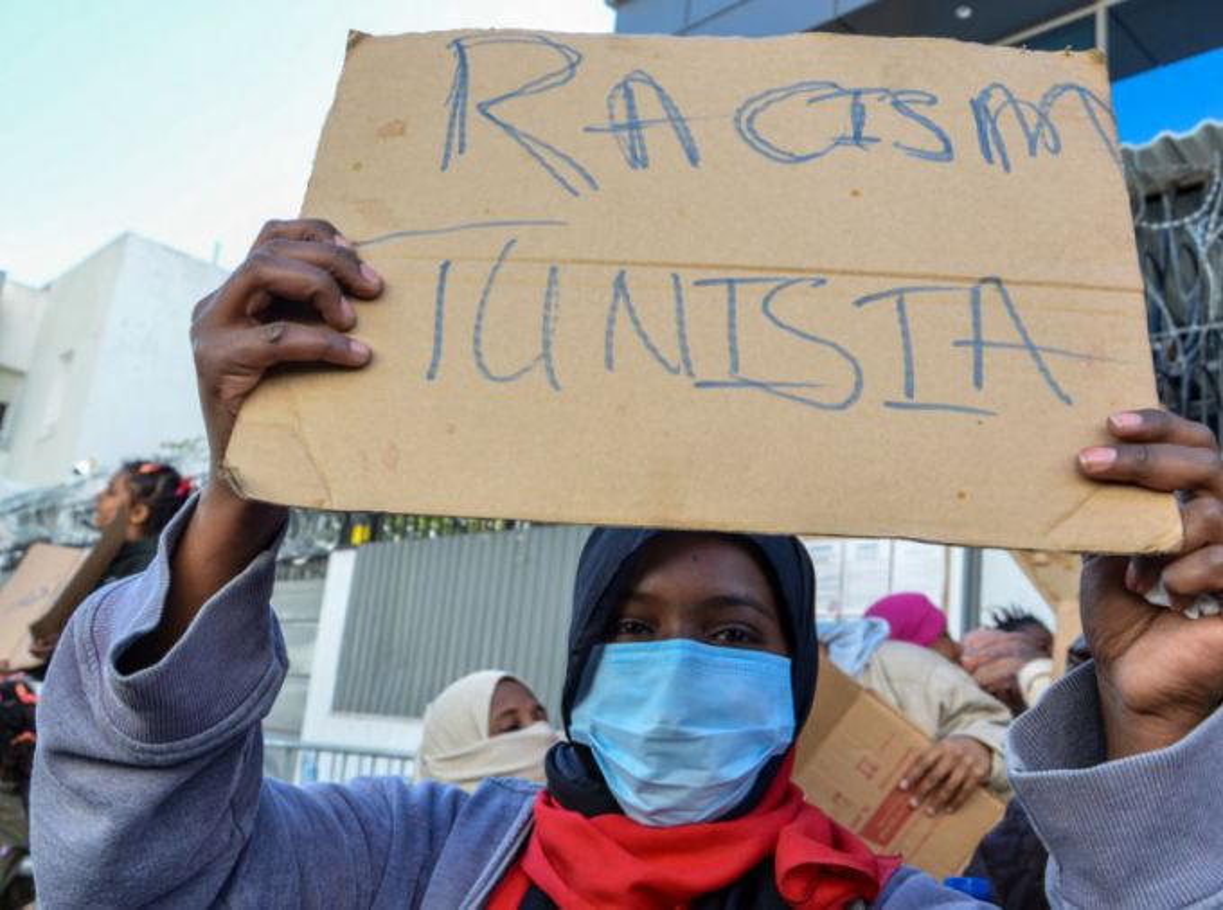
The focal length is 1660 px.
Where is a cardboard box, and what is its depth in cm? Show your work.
Location: (873, 774)
Edges: (815, 696), (964, 864)
Apparent span = √((964 - 815)² + (864 - 696)²) = 225 px
Actual span ≈ 20.6 cm
Depth = focal length × actual span / apparent span = 1660 × 20.6 / 225 = 152.0 cm
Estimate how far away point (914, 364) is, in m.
0.898
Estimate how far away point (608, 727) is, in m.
1.089
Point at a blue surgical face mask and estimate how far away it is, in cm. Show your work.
Location: (682, 725)
Edges: (571, 734), (794, 716)
Apparent span = √((794 - 571)² + (734 - 716)²) = 224 px
Actual span ≈ 14.6 cm
Depth = focal length × actual span / apparent span = 1660 × 14.6 / 224 = 108.2 cm
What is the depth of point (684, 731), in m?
1.077
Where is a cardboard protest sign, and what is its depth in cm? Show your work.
Location: (722, 292)
Edges: (276, 378), (1139, 299)
Apparent span = √((1139 - 276)² + (378 - 299)²) = 867 px
Actual span ≈ 48.0 cm
Depth = focal length × actual span / apparent span = 1660 × 48.0 / 867 = 91.9 cm
